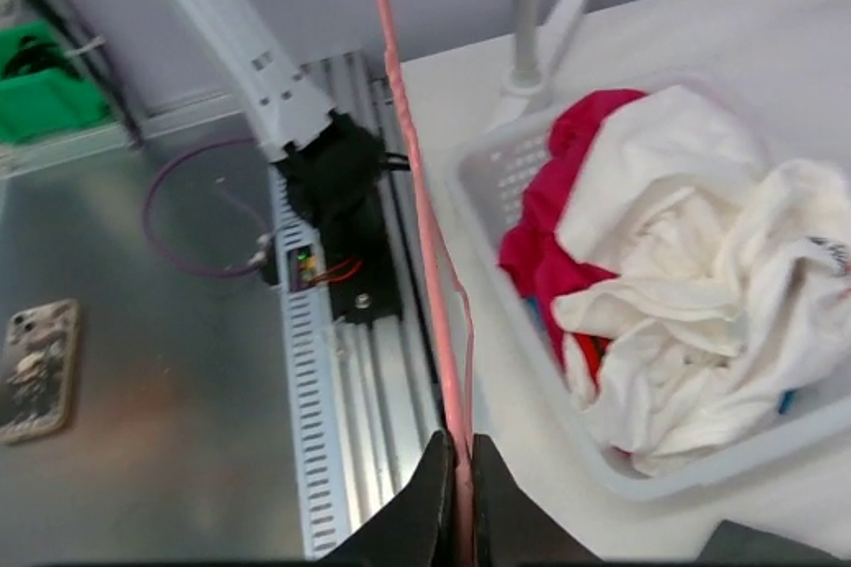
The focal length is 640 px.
Depth reading at the white cloth (mm)? 440 millimeters.
Find the true width of the white cloth. [mm] 204 millimeters.
Camera-to-phone range (mm)? 610 millimeters.
